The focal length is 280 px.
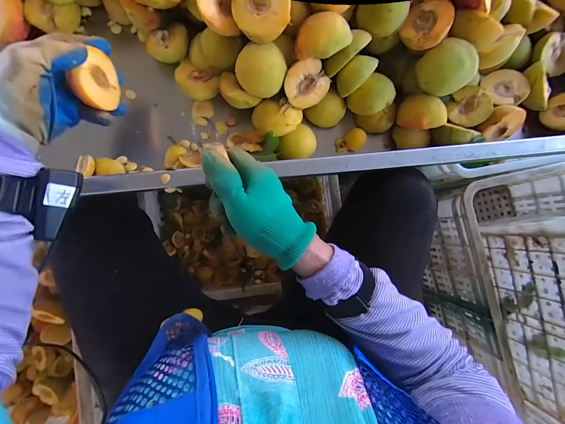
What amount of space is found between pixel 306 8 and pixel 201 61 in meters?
0.144

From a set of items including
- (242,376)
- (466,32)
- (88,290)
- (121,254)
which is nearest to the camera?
(242,376)

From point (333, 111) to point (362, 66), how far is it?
0.063 m

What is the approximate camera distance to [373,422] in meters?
0.204

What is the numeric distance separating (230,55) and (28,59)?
197 millimetres

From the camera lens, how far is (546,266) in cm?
44.6

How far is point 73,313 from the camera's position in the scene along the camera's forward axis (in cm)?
39.6

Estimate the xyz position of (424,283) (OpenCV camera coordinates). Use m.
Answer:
(0.367, 0.185, 0.731)

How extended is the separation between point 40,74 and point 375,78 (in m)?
0.345

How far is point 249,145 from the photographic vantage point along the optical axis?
1.231 ft

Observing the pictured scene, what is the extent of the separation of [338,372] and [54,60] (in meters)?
0.374

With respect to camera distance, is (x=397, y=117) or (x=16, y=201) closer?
(x=16, y=201)

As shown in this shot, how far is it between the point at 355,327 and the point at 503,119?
12.68 inches

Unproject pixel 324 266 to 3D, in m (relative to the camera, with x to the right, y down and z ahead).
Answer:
(0.038, 0.049, 0.255)

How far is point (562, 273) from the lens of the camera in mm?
424

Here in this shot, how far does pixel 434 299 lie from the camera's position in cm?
70.2

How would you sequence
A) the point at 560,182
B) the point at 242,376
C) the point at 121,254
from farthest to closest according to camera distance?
the point at 560,182, the point at 121,254, the point at 242,376

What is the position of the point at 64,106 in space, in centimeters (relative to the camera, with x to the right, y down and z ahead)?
(-23.3, -11.3, 30.2)

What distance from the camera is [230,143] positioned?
0.379 meters

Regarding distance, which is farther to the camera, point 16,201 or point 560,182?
point 560,182

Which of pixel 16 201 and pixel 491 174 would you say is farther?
pixel 491 174

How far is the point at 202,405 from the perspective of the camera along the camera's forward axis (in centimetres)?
19.3

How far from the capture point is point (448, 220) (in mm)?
588
